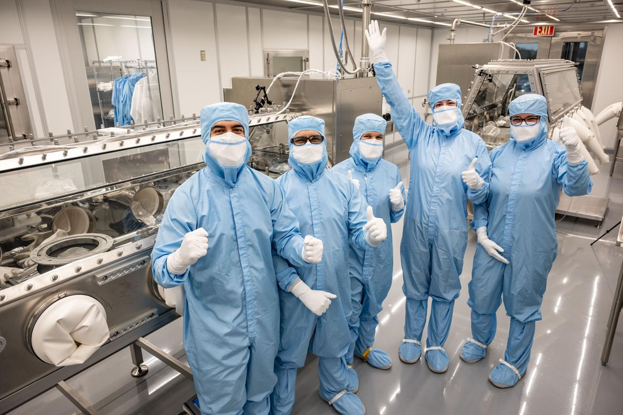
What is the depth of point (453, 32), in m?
4.562
